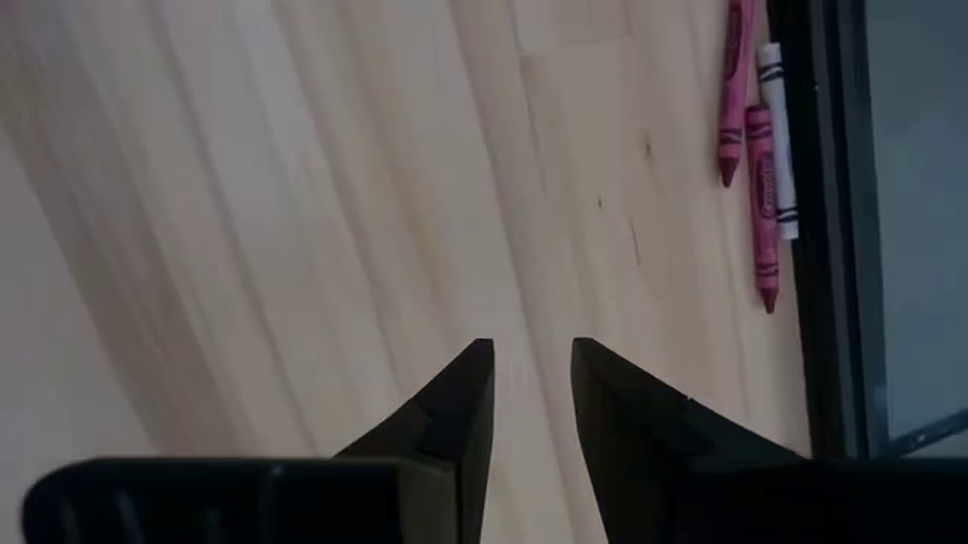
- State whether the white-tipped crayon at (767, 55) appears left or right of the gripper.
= right
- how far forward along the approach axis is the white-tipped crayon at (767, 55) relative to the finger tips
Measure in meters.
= 0.122
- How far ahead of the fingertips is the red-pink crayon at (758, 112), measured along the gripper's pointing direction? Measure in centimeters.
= 11.7
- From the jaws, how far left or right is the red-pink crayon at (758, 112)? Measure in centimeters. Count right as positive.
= 10.1
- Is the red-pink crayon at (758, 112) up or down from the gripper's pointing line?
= up
